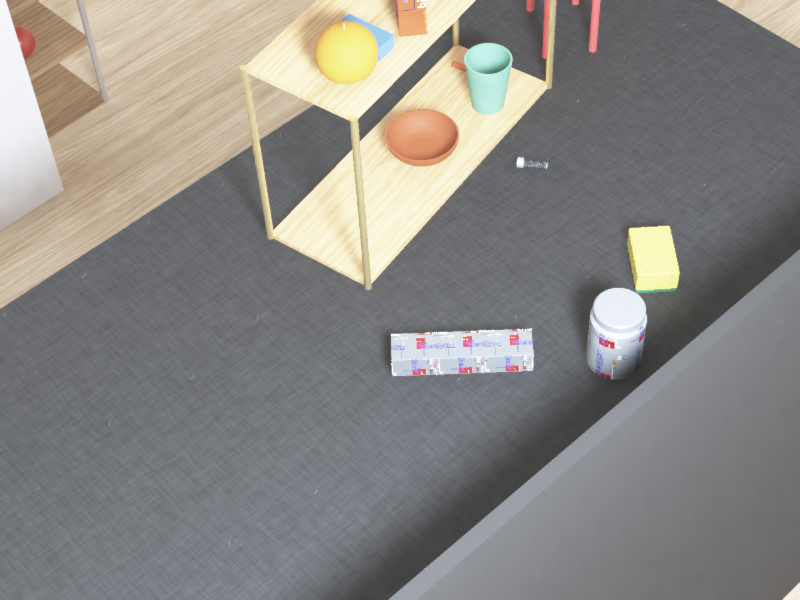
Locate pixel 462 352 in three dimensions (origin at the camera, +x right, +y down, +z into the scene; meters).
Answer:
(0.082, 0.069, 1.969)

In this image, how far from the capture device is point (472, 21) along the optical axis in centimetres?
244.1

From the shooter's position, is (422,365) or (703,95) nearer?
(422,365)

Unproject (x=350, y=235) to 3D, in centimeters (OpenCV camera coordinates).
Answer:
(-7.1, -9.2, 214.6)

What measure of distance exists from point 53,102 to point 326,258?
5.942ft

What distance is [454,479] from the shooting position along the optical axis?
1.888 metres

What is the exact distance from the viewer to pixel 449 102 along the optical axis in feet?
7.586

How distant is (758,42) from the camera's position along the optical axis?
7.817 feet

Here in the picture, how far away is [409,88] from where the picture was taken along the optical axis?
234.6 centimetres

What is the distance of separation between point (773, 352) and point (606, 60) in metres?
0.666

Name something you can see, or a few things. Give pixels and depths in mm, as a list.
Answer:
- sponge (652, 259): 2053 mm
- cup (488, 76): 2216 mm

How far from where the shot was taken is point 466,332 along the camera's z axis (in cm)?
199.0

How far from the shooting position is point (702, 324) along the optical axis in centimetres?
202.8

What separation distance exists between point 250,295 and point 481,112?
18.83 inches

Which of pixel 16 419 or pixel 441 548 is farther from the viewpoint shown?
pixel 16 419

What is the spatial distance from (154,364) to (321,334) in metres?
0.229

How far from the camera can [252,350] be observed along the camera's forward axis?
6.660ft

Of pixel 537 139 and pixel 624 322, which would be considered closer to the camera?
pixel 624 322
